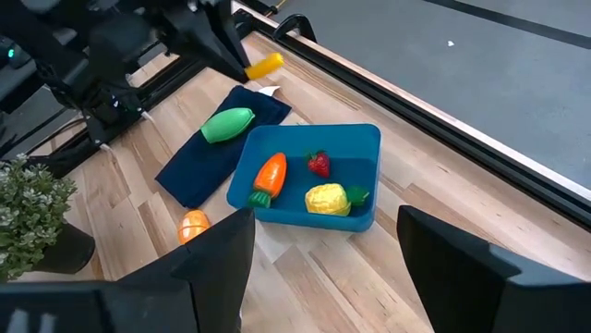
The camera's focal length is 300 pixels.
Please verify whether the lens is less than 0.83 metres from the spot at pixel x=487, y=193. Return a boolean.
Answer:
True
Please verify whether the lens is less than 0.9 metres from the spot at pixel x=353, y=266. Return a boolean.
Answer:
True
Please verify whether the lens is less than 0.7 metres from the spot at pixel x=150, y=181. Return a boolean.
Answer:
True
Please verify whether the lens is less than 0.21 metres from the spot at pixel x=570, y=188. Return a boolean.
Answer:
False
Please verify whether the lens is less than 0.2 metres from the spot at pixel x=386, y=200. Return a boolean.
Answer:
False
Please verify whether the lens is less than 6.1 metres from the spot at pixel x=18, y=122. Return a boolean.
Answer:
True
